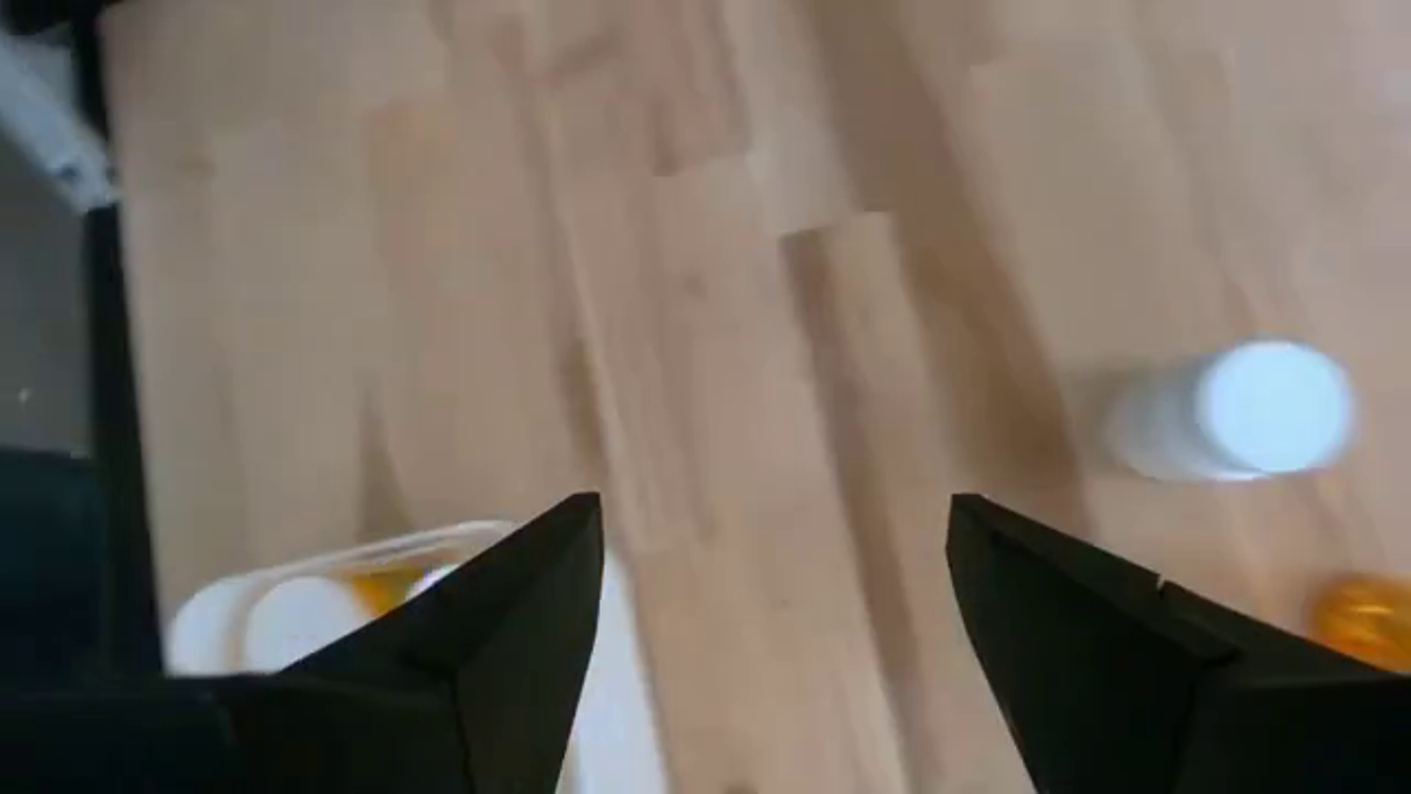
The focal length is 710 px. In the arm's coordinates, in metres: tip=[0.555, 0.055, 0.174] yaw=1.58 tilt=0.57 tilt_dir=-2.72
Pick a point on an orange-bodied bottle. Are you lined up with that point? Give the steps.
Orange-bodied bottle: pixel (1363, 603)
Going straight down, the gripper lands at: (854, 518)
Offset right in the picture ≈ 0.164 m
Offset up in the picture ≈ -0.026 m
Picture right, in the arm's axes = (cos(yaw), sin(yaw)) = (cos(1.58), sin(1.58)) = (-0.009, 1.000)
Picture up, in the arm's axes = (-sin(yaw), cos(yaw)) = (-1.000, -0.009)
Move = offset right * picture right + offset up * picture up = 0.164 * (-0.009, 1.000) + (-0.026) * (-1.000, -0.009) = (0.025, 0.164) m
Target = tip + move = (0.555, 0.055) + (0.025, 0.164) = (0.580, 0.219) m
Length of the move = sqrt(0.025^2 + 0.164^2) = 0.166 m
Lined up (within 0.02 m)? 0.166 >= 0.02, so no
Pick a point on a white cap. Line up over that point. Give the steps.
White cap: pixel (1271, 387)
Going straight down, the gripper lands at: (854, 518)
Offset right in the picture ≈ 0.115 m
Offset up in the picture ≈ 0.036 m
Picture right, in the arm's axes = (cos(yaw), sin(yaw)) = (cos(1.58), sin(1.58)) = (-0.009, 1.000)
Picture up, in the arm's axes = (-sin(yaw), cos(yaw)) = (-1.000, -0.009)
Move = offset right * picture right + offset up * picture up = 0.115 * (-0.009, 1.000) + 0.036 * (-1.000, -0.009) = (-0.037, 0.115) m
Target = tip + move = (0.555, 0.055) + (-0.037, 0.115) = (0.518, 0.170) m
Length of the move = sqrt((-0.037)^2 + 0.115^2) = 0.121 m
Lined up already (within 0.02 m)? 0.121 >= 0.02, so no
